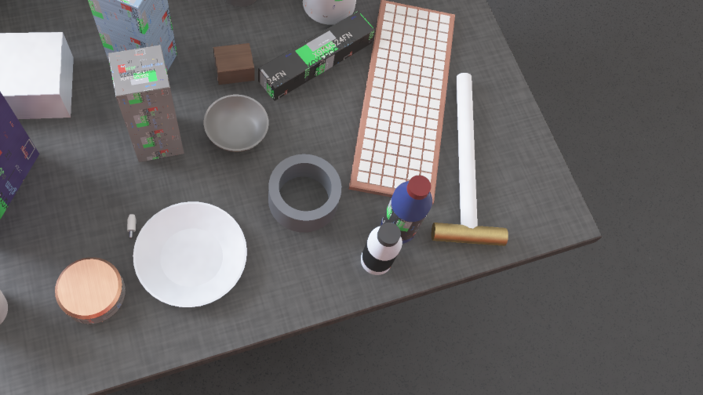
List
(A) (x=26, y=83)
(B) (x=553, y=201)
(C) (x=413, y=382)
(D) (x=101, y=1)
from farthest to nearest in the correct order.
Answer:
(C) (x=413, y=382)
(B) (x=553, y=201)
(A) (x=26, y=83)
(D) (x=101, y=1)

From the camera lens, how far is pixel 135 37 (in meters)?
0.990

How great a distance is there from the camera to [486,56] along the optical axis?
120.5 centimetres

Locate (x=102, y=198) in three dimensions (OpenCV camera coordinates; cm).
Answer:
(-36.0, 0.2, 102.2)

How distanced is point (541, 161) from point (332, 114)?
34.4 centimetres

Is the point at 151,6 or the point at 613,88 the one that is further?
the point at 613,88

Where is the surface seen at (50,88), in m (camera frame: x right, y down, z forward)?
(-0.428, -0.154, 1.006)

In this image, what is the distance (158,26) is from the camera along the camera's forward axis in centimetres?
101.1

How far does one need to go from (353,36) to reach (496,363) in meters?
0.881

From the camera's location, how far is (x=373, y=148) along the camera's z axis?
3.583 feet

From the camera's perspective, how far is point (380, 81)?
3.734 feet

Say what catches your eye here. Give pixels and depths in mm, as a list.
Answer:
- bowl [236, 123]: 1092 mm
- plug [131, 225]: 999 mm
- box [315, 56]: 1117 mm
- can [90, 290]: 933 mm

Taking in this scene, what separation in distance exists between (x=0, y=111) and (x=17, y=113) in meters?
0.152

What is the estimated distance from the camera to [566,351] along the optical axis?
1673 mm

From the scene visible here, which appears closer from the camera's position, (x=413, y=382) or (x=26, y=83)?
(x=26, y=83)

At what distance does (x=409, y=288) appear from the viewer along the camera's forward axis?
3.363ft

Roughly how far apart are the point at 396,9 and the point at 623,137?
1.000 m

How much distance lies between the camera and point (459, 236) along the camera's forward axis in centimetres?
104.1
